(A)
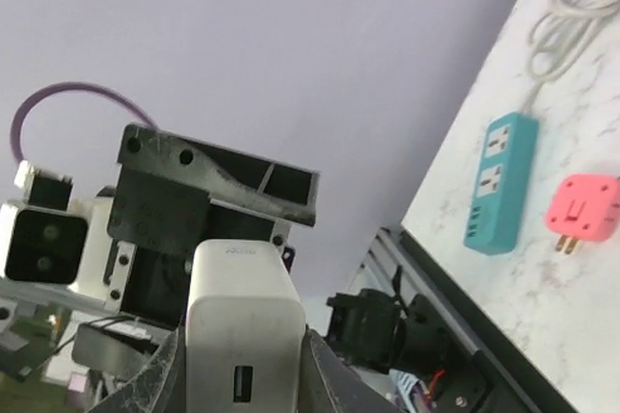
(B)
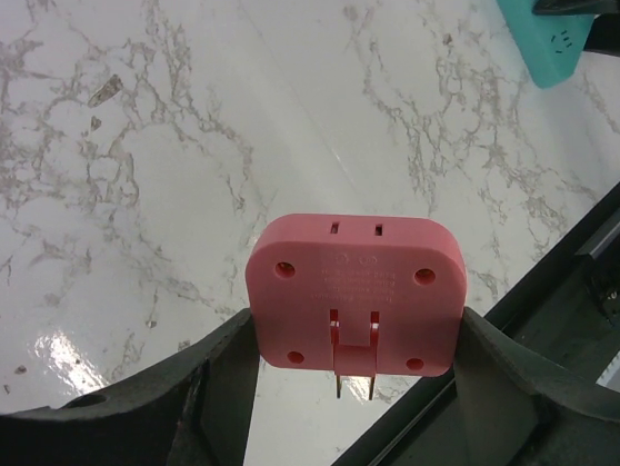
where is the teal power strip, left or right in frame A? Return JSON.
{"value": "right"}
